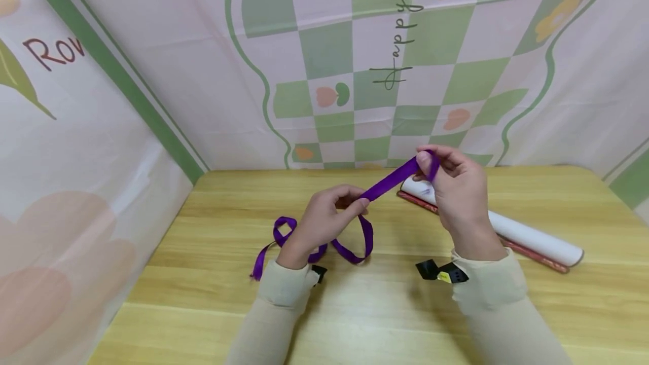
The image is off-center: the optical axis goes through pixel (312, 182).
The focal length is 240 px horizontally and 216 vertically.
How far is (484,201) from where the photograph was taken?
295 mm

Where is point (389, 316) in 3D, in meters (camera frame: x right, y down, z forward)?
(0.130, 0.251, 0.408)

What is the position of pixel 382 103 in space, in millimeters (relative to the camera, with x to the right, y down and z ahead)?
(139, -176, 482)

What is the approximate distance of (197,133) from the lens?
608 mm

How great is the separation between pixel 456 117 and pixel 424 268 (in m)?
0.35

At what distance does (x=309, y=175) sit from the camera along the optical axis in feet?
2.25

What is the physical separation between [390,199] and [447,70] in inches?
12.01

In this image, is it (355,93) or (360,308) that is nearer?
(360,308)

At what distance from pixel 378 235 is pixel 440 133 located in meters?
0.28

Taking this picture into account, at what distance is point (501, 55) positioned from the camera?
0.38m

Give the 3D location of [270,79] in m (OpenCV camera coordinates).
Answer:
(-0.078, -0.213, 0.451)

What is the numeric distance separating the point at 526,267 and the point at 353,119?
0.45 meters

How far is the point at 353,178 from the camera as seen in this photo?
0.65 meters

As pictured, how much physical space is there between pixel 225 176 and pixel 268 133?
230 mm

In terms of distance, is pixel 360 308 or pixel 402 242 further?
pixel 402 242

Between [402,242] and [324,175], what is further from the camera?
[324,175]

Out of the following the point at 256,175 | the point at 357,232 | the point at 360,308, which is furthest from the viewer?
the point at 256,175

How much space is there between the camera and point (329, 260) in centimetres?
49.1

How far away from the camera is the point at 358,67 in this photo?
1.416 ft

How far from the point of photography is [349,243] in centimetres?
51.0

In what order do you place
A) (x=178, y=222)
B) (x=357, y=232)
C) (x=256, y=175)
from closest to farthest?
1. (x=357, y=232)
2. (x=178, y=222)
3. (x=256, y=175)

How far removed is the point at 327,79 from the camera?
0.45m

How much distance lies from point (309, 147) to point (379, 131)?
0.562 ft
